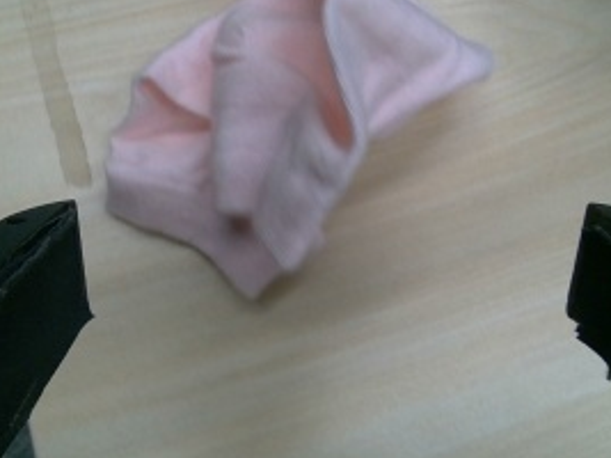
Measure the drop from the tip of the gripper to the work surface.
Approx. 2.5 in

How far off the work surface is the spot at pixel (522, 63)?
Approx. 0.0 in

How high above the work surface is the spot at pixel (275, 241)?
Approx. 0.6 in

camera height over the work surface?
Approx. 6.9 in

